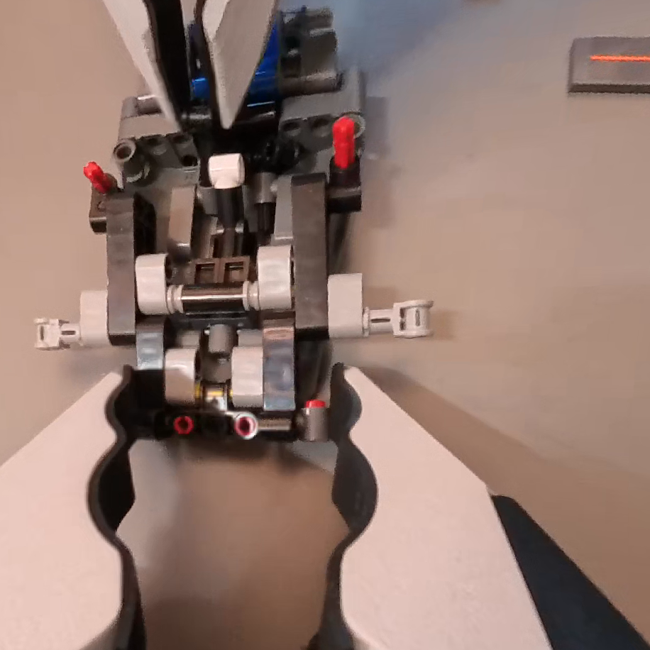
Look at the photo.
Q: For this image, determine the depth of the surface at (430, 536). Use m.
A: 0.083 meters
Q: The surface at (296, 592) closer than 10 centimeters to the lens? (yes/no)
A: no
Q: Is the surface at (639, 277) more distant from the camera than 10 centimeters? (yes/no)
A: yes
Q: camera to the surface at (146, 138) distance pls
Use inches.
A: 6.5 inches
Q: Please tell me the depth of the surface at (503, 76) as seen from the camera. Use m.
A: 0.195 meters
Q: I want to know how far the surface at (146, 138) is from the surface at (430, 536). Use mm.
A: 134 millimeters
